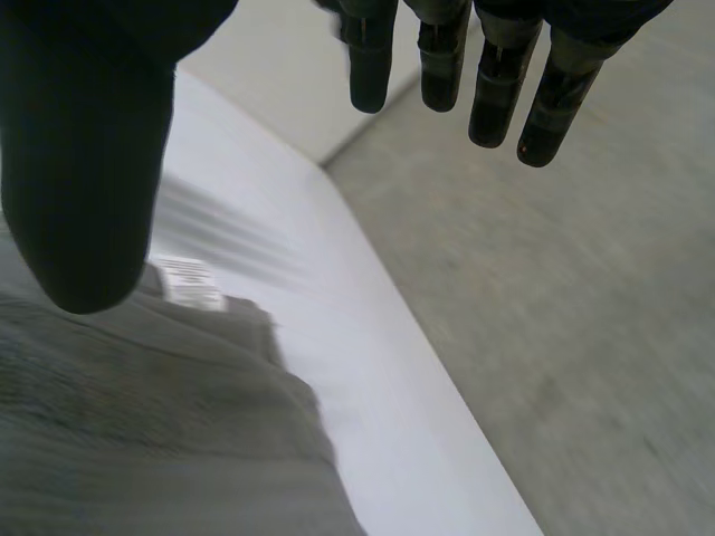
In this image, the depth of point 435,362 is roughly 65.6 centimetres.
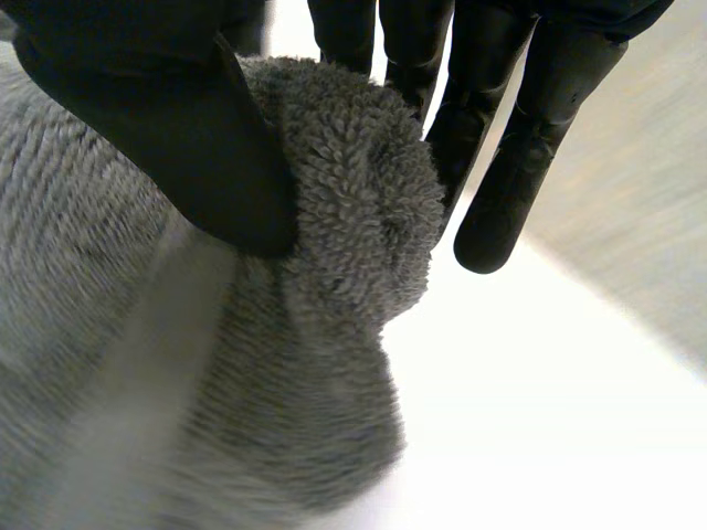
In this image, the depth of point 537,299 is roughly 59.2 centimetres.
